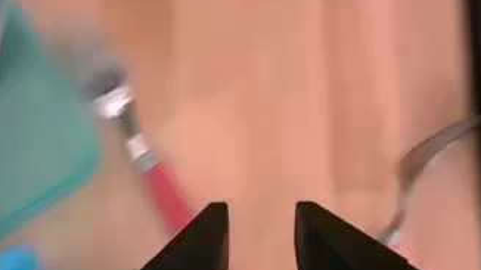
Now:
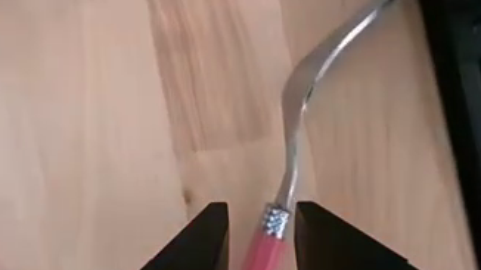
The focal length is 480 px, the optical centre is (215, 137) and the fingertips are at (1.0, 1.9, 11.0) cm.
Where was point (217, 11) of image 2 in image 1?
[366, 108]
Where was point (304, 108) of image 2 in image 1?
[416, 185]
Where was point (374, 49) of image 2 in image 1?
[454, 159]
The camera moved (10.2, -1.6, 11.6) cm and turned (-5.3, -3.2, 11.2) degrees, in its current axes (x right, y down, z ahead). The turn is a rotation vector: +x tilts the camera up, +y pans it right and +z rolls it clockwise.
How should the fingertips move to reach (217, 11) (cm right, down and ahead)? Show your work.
Same point in image 1: (366, 108)
Lens distortion: small
Corrected for the turn = (366, 108) rotated by (5.3, 3.2, -11.2) degrees = (385, 30)
Shift in x = 385 − 217 = 168 px
Pixels from centre = 385 − 215 = 170 px
Depth = (focal length × move right − pixels from centre × move ahead) ÷ shift = (480 × 10.2 − 170 × 11.6) ÷ 168 = (4896 − 1972) ÷ 168 = 2924 ÷ 168 = 17.4 cm
Right of the camera = (x − centre x) × depth ÷ focal length = (217 − 215) × 17.4 ÷ 480 = 0.1 cm
Down from the camera = (y − centre y) × depth ÷ focal length = (11 − 137) × 17.4 ÷ 480 = -4.6 cm
Offset = (right, down, depth) − fingertips = (0.1, -4.6, 17.4) − (1.0, 1.9, 11.0) = (-0.9, -6.5, 6.4) cm
Is that point where the fingertips would close? no
